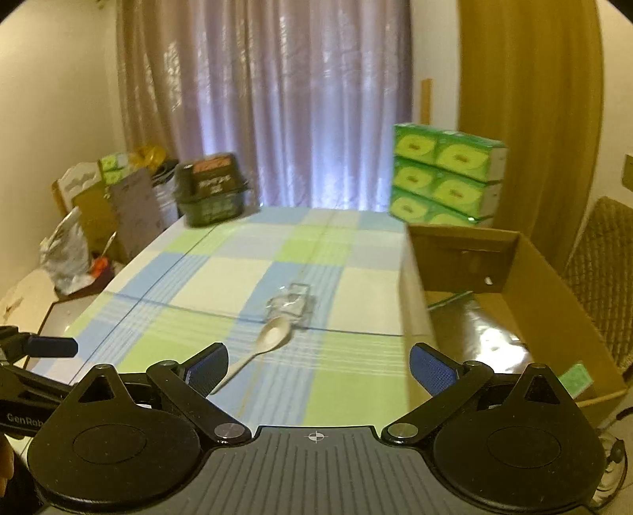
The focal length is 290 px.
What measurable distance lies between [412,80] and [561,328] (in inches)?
55.08

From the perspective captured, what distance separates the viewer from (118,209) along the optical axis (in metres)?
1.093

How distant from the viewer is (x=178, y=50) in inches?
48.42

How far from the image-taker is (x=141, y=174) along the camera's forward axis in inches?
49.47

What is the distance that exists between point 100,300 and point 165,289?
0.161 m

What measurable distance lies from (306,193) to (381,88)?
2.457ft

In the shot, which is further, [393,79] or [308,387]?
[393,79]

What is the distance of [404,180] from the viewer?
2.269 feet

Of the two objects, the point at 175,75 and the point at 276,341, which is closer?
the point at 276,341

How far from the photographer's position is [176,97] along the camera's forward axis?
1409 mm

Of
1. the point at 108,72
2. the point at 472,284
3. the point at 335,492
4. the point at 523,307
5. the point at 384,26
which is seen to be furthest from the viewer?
the point at 108,72

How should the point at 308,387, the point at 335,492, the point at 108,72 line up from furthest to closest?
the point at 108,72, the point at 308,387, the point at 335,492

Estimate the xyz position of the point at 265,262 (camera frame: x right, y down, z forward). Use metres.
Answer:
(-0.103, -0.026, 0.605)

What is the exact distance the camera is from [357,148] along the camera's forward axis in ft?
4.866

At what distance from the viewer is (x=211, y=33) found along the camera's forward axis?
1.147m

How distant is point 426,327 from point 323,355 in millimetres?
181

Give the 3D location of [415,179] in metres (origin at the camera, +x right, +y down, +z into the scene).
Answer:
(0.241, -0.229, 0.661)

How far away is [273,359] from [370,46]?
1512 mm

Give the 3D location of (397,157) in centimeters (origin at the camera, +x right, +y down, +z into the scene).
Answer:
(20.5, -29.4, 68.4)

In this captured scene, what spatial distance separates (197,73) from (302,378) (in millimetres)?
1721

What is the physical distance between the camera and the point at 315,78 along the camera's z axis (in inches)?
51.79

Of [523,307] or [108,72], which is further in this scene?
[108,72]

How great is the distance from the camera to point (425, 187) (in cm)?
64.3
